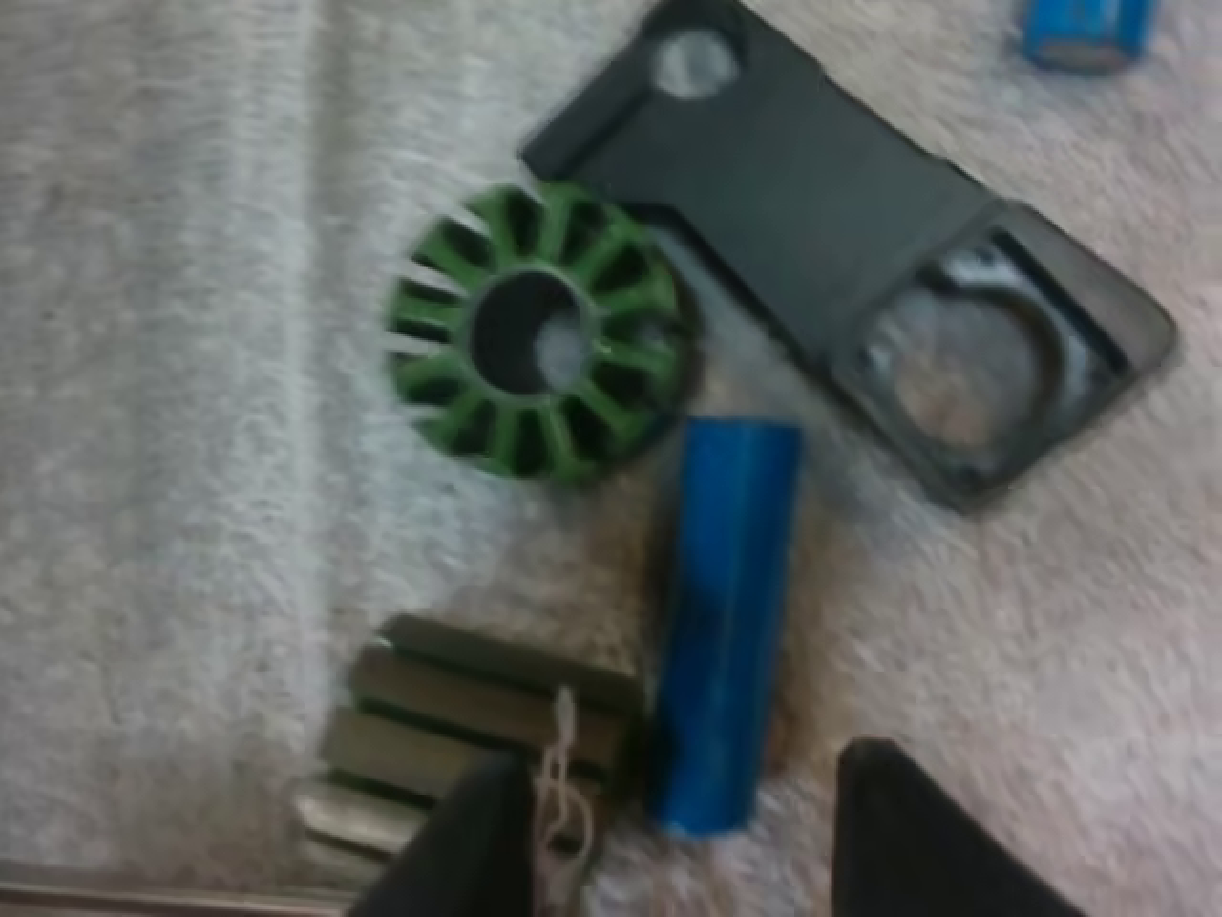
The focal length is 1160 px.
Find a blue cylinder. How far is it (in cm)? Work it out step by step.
Location: (724, 619)
Edge pixels: (694, 838), (747, 419)
Size in the image = √((747 - 694)² + (838 - 419)²) = 422 px
Real size ≈ 6.2 cm
Distance from the camera = focal length · real size / size in the image = 1160 · 6.2 / 422 = 17.0 cm
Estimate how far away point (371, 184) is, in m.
0.187
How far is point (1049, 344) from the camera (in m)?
0.166
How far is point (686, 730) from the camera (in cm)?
17.0
